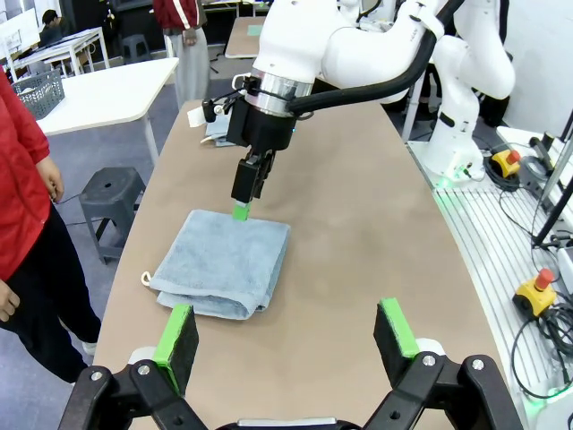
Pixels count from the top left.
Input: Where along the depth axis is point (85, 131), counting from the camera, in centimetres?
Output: Its depth is about 256.3 centimetres.
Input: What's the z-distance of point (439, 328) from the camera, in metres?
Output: Close to 0.428 metres.
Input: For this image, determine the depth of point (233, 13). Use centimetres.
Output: It's roughly 330.4 centimetres from the lens.
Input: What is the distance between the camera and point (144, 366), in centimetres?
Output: I'd say 9.5 centimetres.
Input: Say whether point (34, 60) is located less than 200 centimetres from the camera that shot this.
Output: No.
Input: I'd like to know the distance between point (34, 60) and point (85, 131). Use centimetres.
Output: Roughly 126.8 centimetres.
